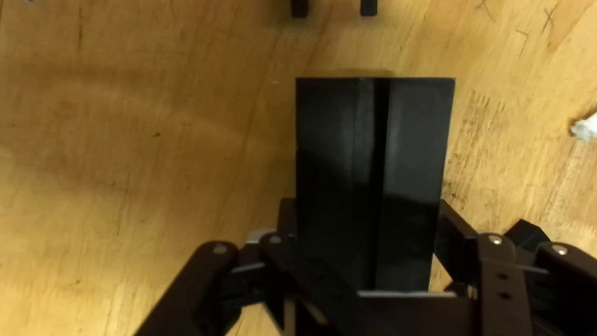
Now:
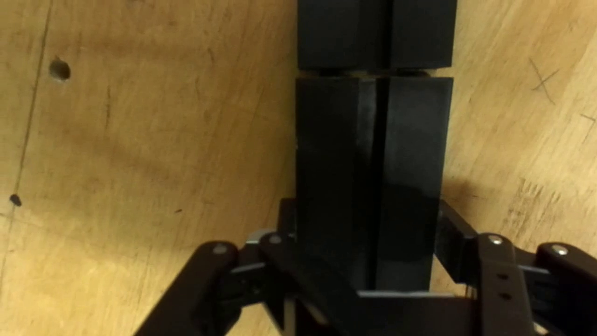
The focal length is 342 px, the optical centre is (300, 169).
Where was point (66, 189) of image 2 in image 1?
[36, 116]
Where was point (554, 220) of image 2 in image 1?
[502, 128]
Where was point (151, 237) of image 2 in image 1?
[130, 164]
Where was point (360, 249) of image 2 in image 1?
moved
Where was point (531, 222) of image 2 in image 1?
[483, 130]
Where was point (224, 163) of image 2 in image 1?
[201, 83]
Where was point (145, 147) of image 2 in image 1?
[120, 69]
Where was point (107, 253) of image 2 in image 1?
[82, 183]
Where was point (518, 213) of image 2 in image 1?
[472, 122]
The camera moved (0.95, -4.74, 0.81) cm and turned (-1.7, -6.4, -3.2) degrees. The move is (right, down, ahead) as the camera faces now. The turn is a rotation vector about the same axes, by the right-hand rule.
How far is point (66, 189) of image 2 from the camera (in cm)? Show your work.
Same point in image 1: (36, 116)
Lens distortion: small
Corrected for the turn = (36, 116) rotated by (1.7, 6.4, 3.2) degrees = (94, 97)
Parallax in y = 97 - 189 = -92 px
Pixels from centre = 97 - 169 = -72 px
Depth = (focal length * move down - pixels from centre * move ahead) / parallax = (342 * (-4.74) - (-72) * 0.81) / (-92) = (-1621.08 - (-58.32)) / (-92) = -1562.76 / (-92) = 17.0 cm
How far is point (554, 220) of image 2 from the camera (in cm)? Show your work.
Same point in image 1: (502, 128)
Lens distortion: small
Corrected for the turn = (502, 128) rotated by (1.7, 6.4, 3.2) degrees = (561, 127)
Parallax in y = 127 - 220 = -93 px
Pixels from centre = 127 - 169 = -42 px
Depth = (focal length * move down - pixels from centre * move ahead) / parallax = (342 * (-4.74) - (-42) * 0.81) / (-93) = (-1621.08 - (-34.02)) / (-93) = -1587.06 / (-93) = 17.1 cm
